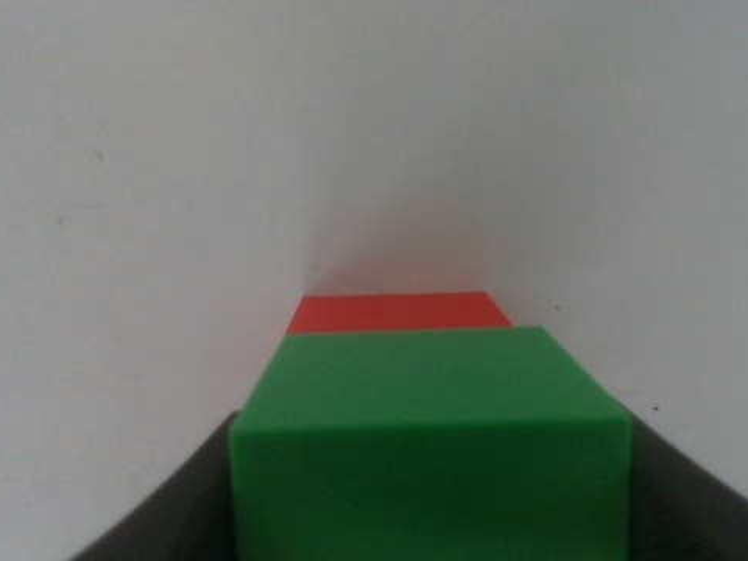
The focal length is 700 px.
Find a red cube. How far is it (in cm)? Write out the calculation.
Pixel: (396, 314)
Opposite edges: (293, 316), (498, 309)
Span in the image = √((498 − 293)² + (316 − 309)²) = 205 px
True span ≈ 5.2 cm
Distance = focal length × true span ÷ span in the image = 700 × 5.2 ÷ 205 = 17.8 cm
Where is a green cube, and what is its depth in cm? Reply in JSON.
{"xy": [432, 444], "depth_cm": 9.3}
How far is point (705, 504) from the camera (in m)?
0.082
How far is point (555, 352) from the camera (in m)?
0.141
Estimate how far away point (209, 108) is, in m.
0.171
